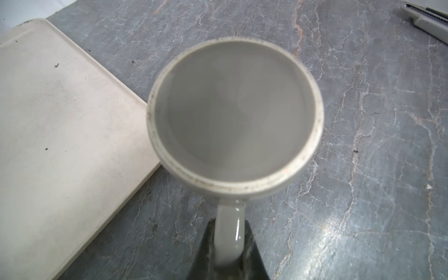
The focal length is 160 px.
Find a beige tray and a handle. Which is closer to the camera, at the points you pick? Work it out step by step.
Beige tray: at (70, 111), depth ≈ 20.7 cm
Handle: at (229, 222), depth ≈ 6.5 cm
Compare the depths: 6.5 < 20.7
Closer to the camera: handle
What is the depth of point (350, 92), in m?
0.203
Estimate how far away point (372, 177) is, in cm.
16.1
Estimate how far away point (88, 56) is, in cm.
23.4
